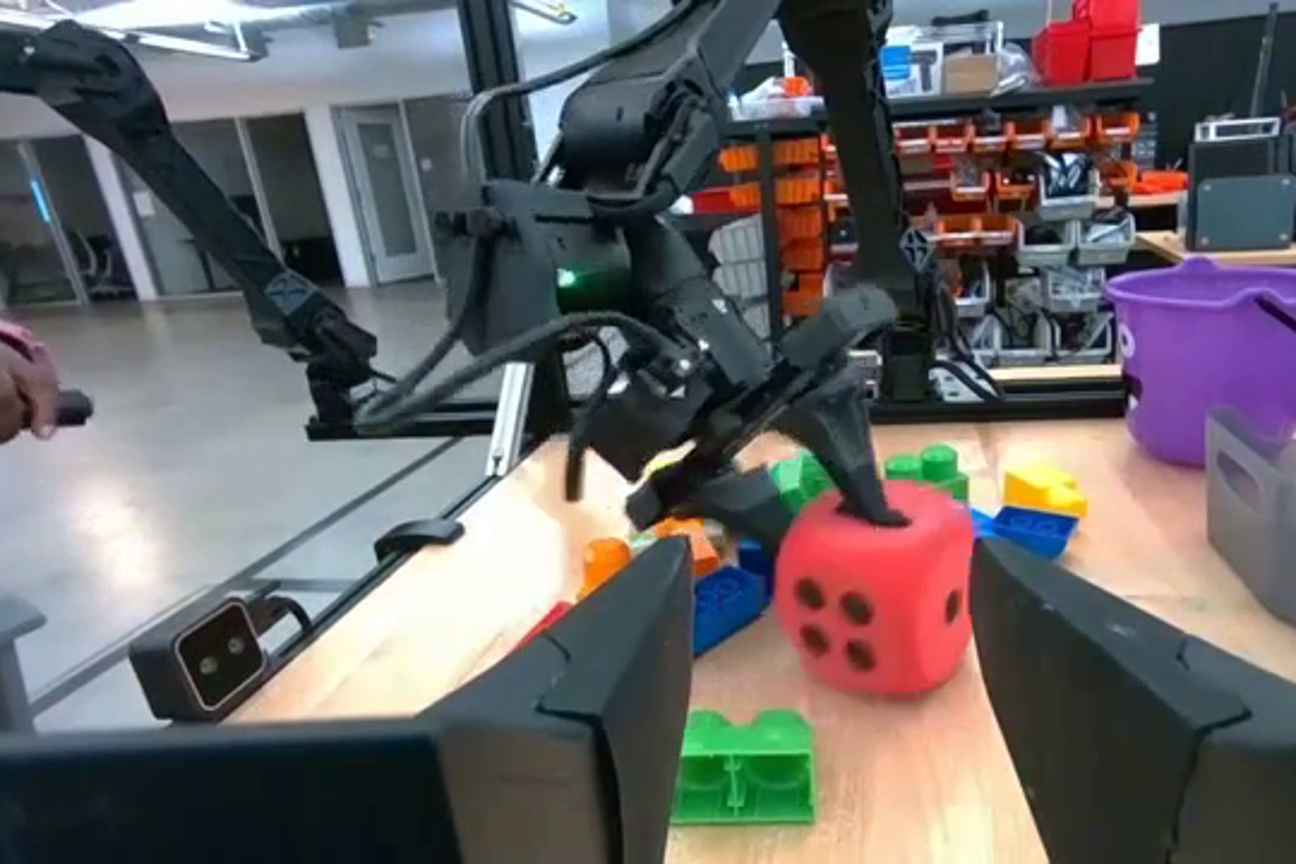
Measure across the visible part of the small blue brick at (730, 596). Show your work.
Real size ≈ 3.8 cm
Opposite edges: (730, 567), (730, 634)
Size in pixels = 634 - 567 = 67 px
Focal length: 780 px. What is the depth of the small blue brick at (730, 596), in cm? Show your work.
Depth = focal length · real size / size in pixels = 780 · 3.8 / 67 = 44.2 cm
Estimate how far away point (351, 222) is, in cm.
458.1
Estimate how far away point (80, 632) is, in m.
2.06
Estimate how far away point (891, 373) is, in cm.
73.3
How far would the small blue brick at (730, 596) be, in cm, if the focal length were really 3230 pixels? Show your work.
Depth = focal length · real size / size in pixels = 3230 · 3.8 / 67 = 183.2 cm
